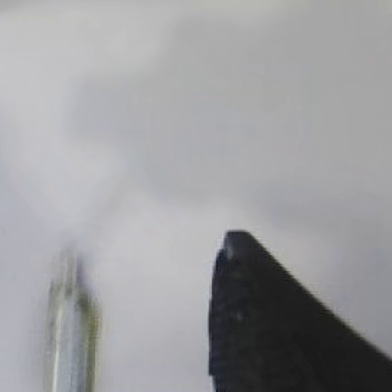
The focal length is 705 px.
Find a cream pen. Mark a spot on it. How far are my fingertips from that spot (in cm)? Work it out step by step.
Where the fingertips would meet: pixel (95, 253), depth ~ 12.1 cm
Cream pen: pixel (68, 364), depth ~ 22.4 cm
Forward = object depth - fingertip depth = 22.4 - 12.1 = 10.3 cm
Right of the fingertips ~ -0.9 cm
Down from the fingertips ~ 5.6 cm
Total distance = sqrt(forward**2 + right**2 + down**2) = sqrt(10.3**2 + (-0.9)**2 + 5.6**2) = 11.8 cm
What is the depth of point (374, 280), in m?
0.223
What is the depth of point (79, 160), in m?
0.249
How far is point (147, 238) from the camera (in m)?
0.238
